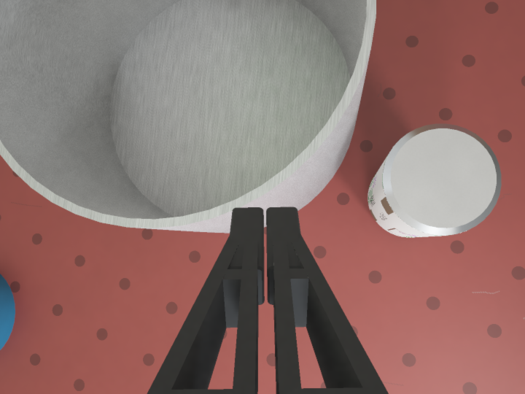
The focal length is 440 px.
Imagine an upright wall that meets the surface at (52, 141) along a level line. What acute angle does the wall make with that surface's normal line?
~90°
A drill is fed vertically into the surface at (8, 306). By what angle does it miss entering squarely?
~90°
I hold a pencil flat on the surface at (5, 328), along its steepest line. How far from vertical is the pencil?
~0°
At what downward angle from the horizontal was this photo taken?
~79°
